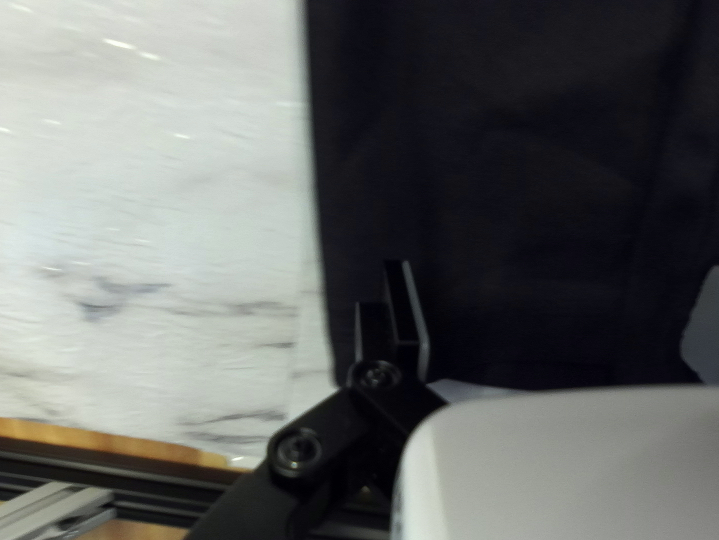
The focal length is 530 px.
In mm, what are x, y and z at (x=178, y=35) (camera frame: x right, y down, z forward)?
(-52, -68, 150)

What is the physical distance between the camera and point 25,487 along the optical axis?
0.23m

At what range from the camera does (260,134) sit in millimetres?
163

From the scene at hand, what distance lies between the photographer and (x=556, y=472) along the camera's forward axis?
0.228 ft

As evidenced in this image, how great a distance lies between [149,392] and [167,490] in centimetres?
5.5

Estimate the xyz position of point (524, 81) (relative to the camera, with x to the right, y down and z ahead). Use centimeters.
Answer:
(4.7, -5.3, 15.2)

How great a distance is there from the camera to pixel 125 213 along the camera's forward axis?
6.98 inches

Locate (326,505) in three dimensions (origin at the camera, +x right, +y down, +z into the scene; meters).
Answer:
(-0.006, 0.044, 0.098)

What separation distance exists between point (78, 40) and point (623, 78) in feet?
0.52

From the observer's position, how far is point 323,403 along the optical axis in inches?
4.19

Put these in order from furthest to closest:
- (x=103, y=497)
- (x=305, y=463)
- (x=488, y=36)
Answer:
(x=103, y=497), (x=488, y=36), (x=305, y=463)

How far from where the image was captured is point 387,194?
0.544 feet

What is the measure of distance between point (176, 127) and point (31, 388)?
0.14 metres

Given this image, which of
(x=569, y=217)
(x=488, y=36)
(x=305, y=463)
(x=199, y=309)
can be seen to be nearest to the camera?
(x=305, y=463)

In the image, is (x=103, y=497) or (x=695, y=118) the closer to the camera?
(x=695, y=118)

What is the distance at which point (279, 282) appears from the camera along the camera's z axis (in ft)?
0.62

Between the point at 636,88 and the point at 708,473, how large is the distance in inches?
4.67

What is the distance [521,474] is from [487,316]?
0.12m

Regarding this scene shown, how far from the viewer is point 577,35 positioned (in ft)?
0.48

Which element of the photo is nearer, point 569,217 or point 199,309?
point 569,217

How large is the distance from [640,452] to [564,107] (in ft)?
0.37

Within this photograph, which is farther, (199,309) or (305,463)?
(199,309)

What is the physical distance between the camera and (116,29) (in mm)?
149
